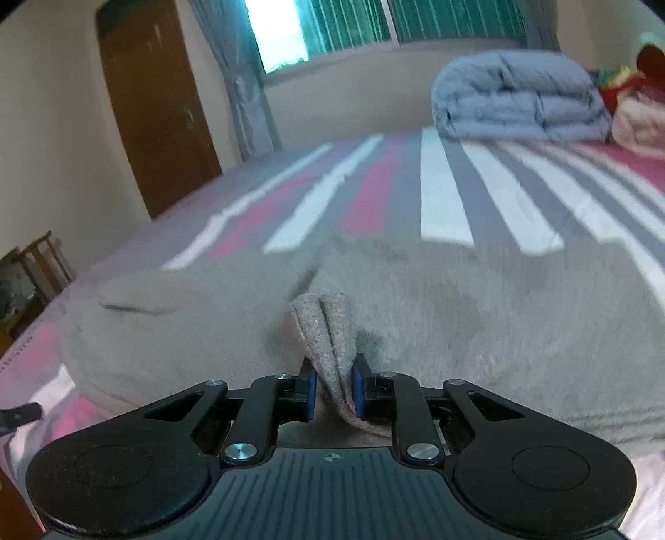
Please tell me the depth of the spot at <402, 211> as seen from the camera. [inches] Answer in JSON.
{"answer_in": 14.8}
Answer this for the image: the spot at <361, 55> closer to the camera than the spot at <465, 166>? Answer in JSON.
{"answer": false}
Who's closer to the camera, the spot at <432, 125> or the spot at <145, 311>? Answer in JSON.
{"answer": "spot at <145, 311>"}
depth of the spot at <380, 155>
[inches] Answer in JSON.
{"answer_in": 28.0}
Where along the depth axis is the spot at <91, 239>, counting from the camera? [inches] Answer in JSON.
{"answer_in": 67.5}
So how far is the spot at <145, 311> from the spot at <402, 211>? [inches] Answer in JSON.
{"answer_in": 12.7}
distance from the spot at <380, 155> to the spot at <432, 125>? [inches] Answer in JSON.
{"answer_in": 39.0}
